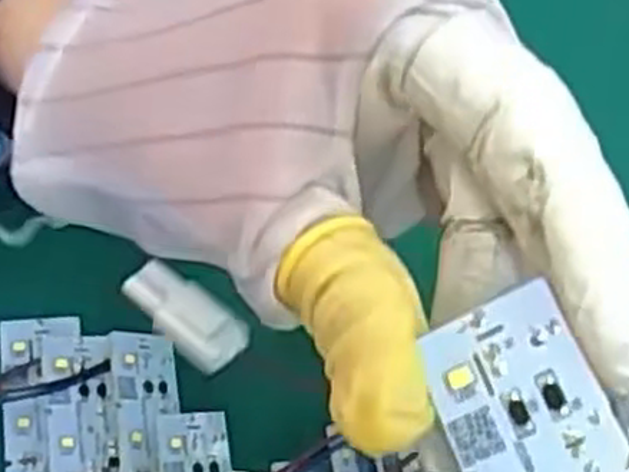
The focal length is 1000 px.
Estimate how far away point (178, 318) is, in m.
0.196
